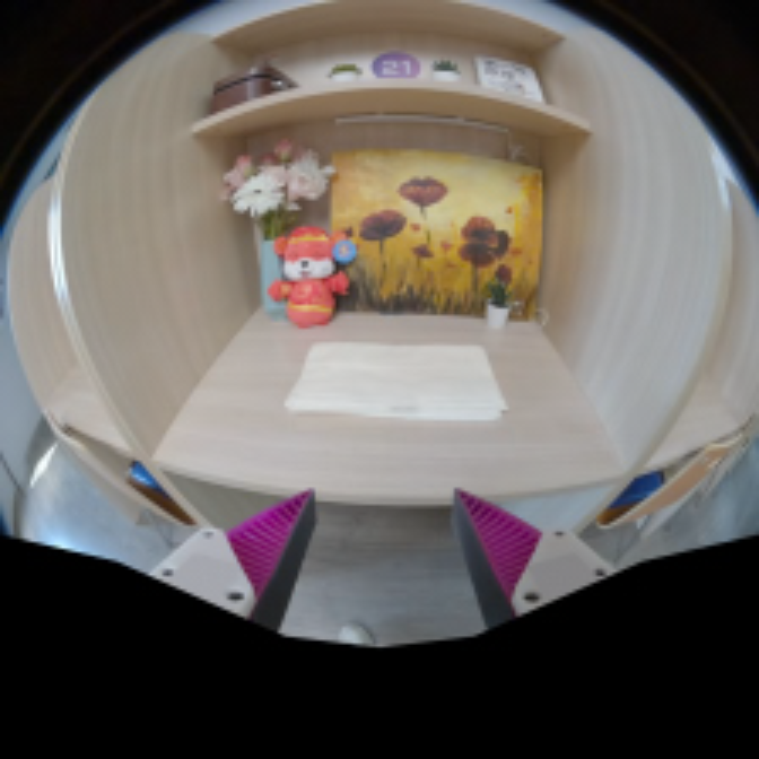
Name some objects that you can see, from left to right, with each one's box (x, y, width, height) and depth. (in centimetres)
- pink and white flowers: [220, 139, 115, 102]; 48.0 cm
- light blue vase: [258, 237, 30, 85]; 60.5 cm
- red plush toy: [268, 227, 81, 102]; 60.0 cm
- folded white cloth: [285, 342, 223, 78]; 50.3 cm
- yellow flower painting: [332, 149, 210, 170]; 59.4 cm
- small potted plant: [488, 264, 24, 65]; 60.8 cm

